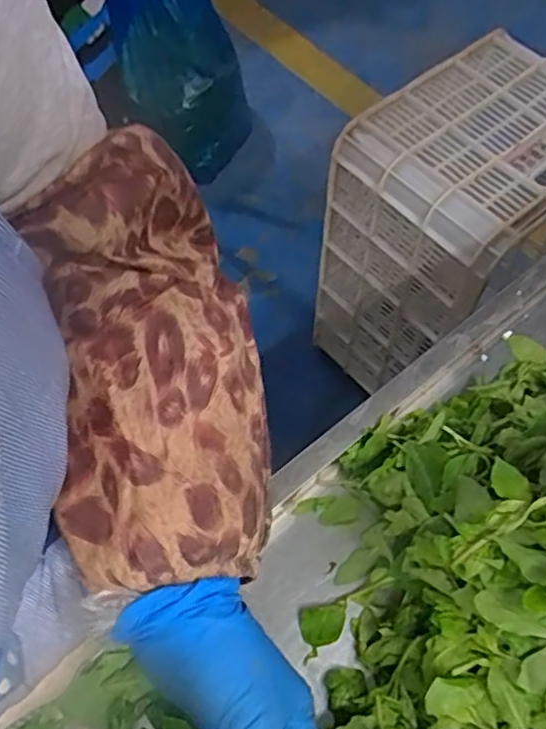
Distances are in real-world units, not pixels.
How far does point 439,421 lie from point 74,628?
0.831ft

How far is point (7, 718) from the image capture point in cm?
29.8

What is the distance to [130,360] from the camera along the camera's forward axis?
28.8 cm

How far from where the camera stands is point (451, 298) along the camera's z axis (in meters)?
0.994

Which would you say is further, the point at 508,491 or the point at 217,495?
the point at 508,491

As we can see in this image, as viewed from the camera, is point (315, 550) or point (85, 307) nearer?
point (85, 307)

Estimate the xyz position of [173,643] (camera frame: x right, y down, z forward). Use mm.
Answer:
(-41, 117, 266)

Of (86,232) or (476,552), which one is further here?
(476,552)

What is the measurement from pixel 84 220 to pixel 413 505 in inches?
9.92

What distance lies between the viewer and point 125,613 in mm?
273

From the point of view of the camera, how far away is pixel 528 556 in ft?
1.075

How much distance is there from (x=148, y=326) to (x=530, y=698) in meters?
0.258

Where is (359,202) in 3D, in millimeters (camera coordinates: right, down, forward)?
(134, -245, 1038)

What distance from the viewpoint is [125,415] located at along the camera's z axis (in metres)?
0.278

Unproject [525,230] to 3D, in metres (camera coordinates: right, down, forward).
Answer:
(0.339, -0.175, 0.893)

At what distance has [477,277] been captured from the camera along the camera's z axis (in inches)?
35.89

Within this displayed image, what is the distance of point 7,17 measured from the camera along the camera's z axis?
0.813 ft

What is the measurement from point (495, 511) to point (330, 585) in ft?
0.456

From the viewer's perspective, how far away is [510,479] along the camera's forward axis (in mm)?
340

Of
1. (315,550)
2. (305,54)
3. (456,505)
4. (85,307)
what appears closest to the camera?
(85,307)

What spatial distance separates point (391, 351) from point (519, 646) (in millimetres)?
936

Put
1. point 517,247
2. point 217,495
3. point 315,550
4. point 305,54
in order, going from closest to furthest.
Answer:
point 217,495
point 315,550
point 517,247
point 305,54

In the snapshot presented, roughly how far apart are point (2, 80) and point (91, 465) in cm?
15.4
